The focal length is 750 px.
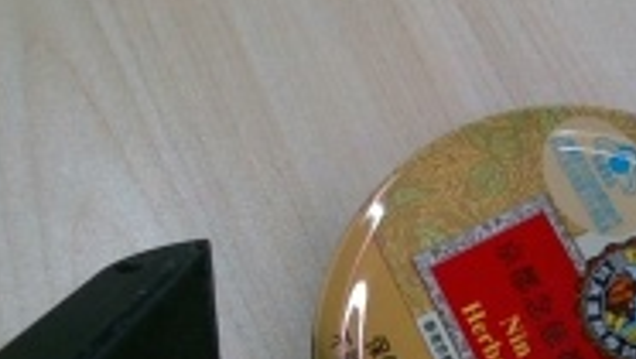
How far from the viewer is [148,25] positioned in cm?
15.8

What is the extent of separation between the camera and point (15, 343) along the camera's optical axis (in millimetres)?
71

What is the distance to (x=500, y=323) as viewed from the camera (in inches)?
3.83

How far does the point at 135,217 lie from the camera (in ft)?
0.469

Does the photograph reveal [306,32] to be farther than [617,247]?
Yes

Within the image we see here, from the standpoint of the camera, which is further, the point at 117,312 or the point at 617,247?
the point at 617,247

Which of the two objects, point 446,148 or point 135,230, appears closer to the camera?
point 446,148

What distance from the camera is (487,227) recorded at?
102 mm

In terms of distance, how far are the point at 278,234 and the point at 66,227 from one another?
0.129ft

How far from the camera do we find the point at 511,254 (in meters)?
0.100

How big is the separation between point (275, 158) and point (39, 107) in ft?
0.159

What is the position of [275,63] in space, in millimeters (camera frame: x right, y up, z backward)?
(-7, 22, -148)

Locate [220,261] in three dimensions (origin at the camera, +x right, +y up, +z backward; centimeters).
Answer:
(-1.6, -1.5, -13.6)

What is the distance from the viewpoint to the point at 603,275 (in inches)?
3.79

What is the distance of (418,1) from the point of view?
0.146 m

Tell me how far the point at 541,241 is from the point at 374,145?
0.147 ft

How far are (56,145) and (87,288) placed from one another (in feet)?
0.254
